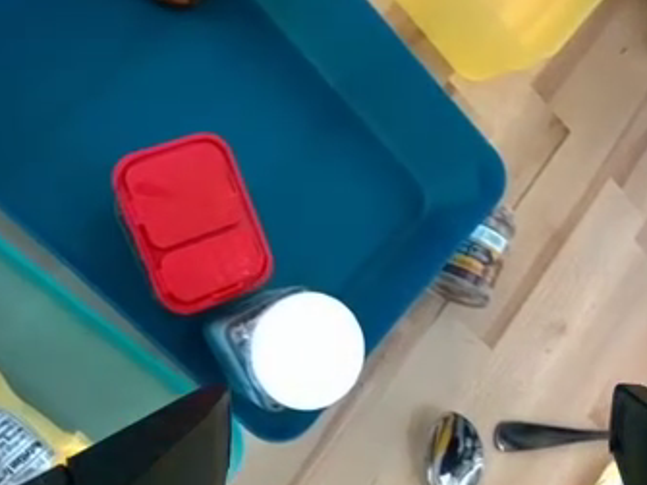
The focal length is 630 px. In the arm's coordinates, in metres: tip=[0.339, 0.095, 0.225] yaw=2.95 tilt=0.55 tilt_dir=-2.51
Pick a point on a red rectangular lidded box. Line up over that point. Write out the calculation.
Red rectangular lidded box: at (192, 221)
Going straight down, the gripper lands at: (264, 366)
Gap right in the image ≈ -0.023 m
Gap up in the image ≈ 0.057 m
Image right, in the arm's axes = (cos(yaw), sin(yaw)) = (cos(2.95), sin(2.95)) = (-0.982, 0.190)
Image up, in the arm's axes = (-sin(yaw), cos(yaw)) = (-0.190, -0.982)
Move = gap right × image right + gap up × image up = -0.023 × (-0.982, 0.190) + 0.057 × (-0.190, -0.982) = (0.012, -0.060) m
Target = tip + move = (0.339, 0.095) + (0.012, -0.060) = (0.351, 0.035) m
Length of the move = √(0.012² + (-0.060)²) = 0.061 m
Already lined up (within 0.02 m)? 0.061 ≥ 0.02, so no
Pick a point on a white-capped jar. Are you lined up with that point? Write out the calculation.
White-capped jar: at (304, 350)
Going straight down, the gripper lands at: (264, 366)
Gap right in the image ≈ 0.015 m
Gap up in the image ≈ 0.006 m
Image right, in the arm's axes = (cos(yaw), sin(yaw)) = (cos(2.95), sin(2.95)) = (-0.982, 0.190)
Image up, in the arm's axes = (-sin(yaw), cos(yaw)) = (-0.190, -0.982)
Move = gap right × image right + gap up × image up = 0.015 × (-0.982, 0.190) + 0.006 × (-0.190, -0.982) = (-0.016, -0.003) m
Target = tip + move = (0.339, 0.095) + (-0.016, -0.003) = (0.323, 0.092) m
Length of the move = √((-0.016)² + (-0.003)²) = 0.016 m
Lined up (within 0.02 m)? 0.016 < 0.02, so yes
